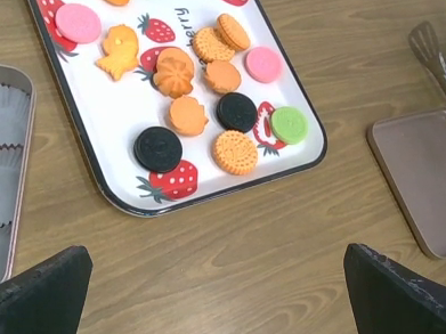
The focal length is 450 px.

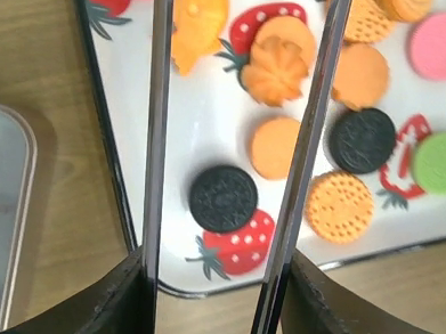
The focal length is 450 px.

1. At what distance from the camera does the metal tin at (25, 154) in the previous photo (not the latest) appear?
33.2 centimetres
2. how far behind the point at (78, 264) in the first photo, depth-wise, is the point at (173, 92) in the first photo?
32.9 centimetres
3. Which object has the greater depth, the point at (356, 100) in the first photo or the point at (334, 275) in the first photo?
the point at (356, 100) in the first photo
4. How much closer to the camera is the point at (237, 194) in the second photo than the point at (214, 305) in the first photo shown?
10.6 centimetres
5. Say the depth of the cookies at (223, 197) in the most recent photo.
29.2 centimetres
